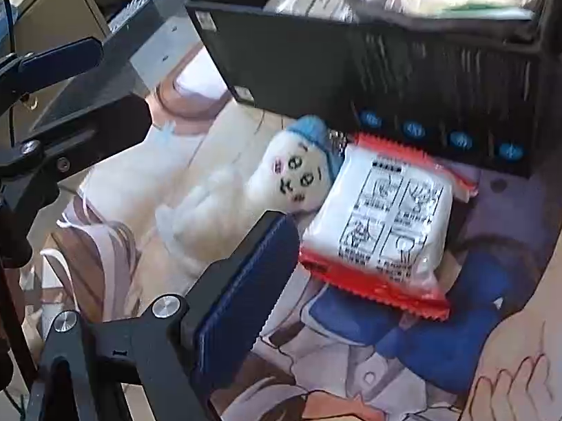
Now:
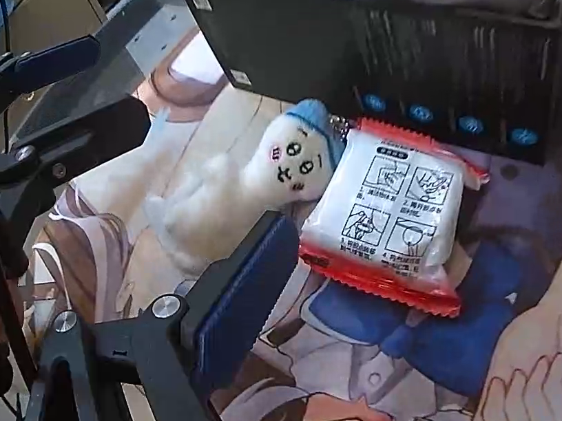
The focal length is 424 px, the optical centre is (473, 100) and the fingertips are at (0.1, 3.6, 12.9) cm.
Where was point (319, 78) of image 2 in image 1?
[318, 95]
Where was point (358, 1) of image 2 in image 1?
[354, 26]
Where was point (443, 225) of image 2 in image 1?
[434, 235]
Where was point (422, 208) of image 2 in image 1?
[414, 218]
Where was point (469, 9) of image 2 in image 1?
[457, 34]
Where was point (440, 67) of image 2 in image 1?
[431, 90]
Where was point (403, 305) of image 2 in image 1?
[396, 309]
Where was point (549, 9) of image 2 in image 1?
[533, 32]
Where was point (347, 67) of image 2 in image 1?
[345, 84]
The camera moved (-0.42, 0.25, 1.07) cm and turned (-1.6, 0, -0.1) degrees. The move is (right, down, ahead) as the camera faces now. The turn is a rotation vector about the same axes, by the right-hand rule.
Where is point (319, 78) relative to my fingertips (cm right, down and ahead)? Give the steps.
Match in image 1: (318, 95)
Lens distortion: small
With the camera's turn undone = (318, 95) rotated by (1.6, 0, 0.1) degrees = (318, 83)
Disparity in y = 83 − 78 = 5 px, too small to triangulate
Depth ≈ 17.6 cm
Right of the camera ≈ -6.7 cm
Down from the camera ≈ -1.0 cm
Offset = (right, down, depth) − fingertips = (-6.7, -1.0, 17.6) − (0.1, 3.6, 12.9) = (-6.8, -4.6, 4.7) cm
Between the fingers? no
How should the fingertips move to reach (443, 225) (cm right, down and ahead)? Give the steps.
Match in image 1: (434, 235)
Lens distortion: small
With the camera's turn undone = (434, 235) rotated by (1.6, 0, 0.1) degrees = (434, 222)
Disparity in x = 434 − 443 = -9 px, too small to triangulate
Depth ≈ 13.5 cm
Right of the camera = (x − centre x) × depth ÷ focal length = (443 − 473) × 13.5 ÷ 424 = -1.0 cm
Down from the camera = (y − centre y) × depth ÷ focal length = (225 − 100) × 13.5 ÷ 424 = 4.0 cm
Offset = (right, down, depth) − fingertips = (-1.0, 4.0, 13.5) − (0.1, 3.6, 12.9) = (-1.1, 0.4, 0.6) cm
Between the fingers? yes
